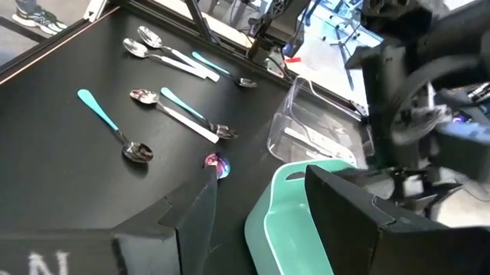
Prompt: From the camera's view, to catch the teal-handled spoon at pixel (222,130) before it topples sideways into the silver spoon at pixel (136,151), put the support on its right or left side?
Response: left

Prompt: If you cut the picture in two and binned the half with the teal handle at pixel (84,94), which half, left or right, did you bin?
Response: left

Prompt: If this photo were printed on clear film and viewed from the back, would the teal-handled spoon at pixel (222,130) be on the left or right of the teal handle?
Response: left

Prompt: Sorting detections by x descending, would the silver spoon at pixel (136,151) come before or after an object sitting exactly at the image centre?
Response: after

